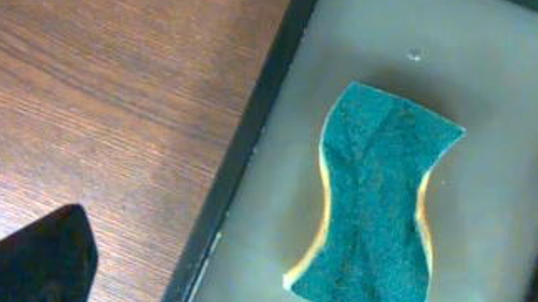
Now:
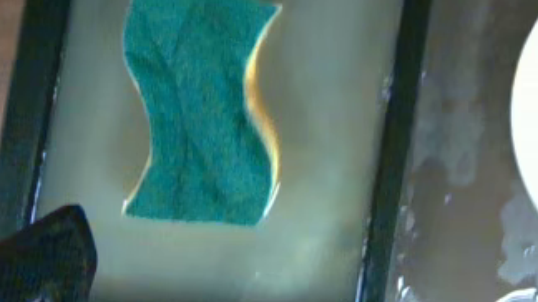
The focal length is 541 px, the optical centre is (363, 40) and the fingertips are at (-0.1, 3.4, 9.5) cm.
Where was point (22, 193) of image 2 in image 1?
[204, 245]
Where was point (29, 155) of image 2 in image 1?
[217, 212]
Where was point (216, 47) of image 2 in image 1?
[403, 156]
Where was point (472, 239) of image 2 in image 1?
out of view
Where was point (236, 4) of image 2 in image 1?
[429, 120]
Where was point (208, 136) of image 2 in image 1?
[378, 236]
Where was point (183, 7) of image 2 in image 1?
[382, 113]
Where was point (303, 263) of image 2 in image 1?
out of view
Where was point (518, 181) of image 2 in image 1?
out of view
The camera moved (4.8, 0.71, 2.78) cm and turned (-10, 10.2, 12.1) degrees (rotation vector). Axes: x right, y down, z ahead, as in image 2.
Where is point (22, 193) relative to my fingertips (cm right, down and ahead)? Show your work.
Same point in image 1: (204, 245)
Lens distortion: small
With the camera's turn undone = (204, 245) rotated by (10, -10.2, -12.1) degrees = (144, 191)
Disparity in x = 144 − 22 = 122 px
Pixels from centre = 144 − 363 = -219 px
Depth = (focal length × move right − pixels from centre × move ahead) ÷ disparity = (541 × 4.8 − (-219) × 2.78) ÷ 122 = (2596.8 − (-608.82)) ÷ 122 = 3205.62 ÷ 122 = 26.3 cm
Right of the camera ≈ -16.8 cm
Down from the camera ≈ 7.5 cm
Offset = (right, down, depth) − fingertips = (-16.8, 7.5, 26.3) − (-0.1, 3.4, 9.5) = (-16.7, 4.1, 16.8) cm
Is that point where the fingertips would close? no
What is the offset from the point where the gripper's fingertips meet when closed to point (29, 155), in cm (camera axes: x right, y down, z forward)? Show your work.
Same point in image 1: (217, 212)
Lens distortion: small
With the camera's turn undone = (217, 212) rotated by (10, -10.2, -12.1) degrees = (148, 157)
Disparity in x = 148 − 29 = 119 px
Pixels from centre = 148 − 363 = -215 px
Depth = (focal length × move right − pixels from centre × move ahead) ÷ disparity = (541 × 4.8 − (-215) × 2.78) ÷ 119 = (2596.8 − (-597.7)) ÷ 119 = 3194.5 ÷ 119 = 26.8 cm
Right of the camera ≈ -16.7 cm
Down from the camera ≈ 5.8 cm
Offset = (right, down, depth) − fingertips = (-16.7, 5.8, 26.8) − (-0.1, 3.4, 9.5) = (-16.6, 2.4, 17.3) cm
Is that point where the fingertips would close? no
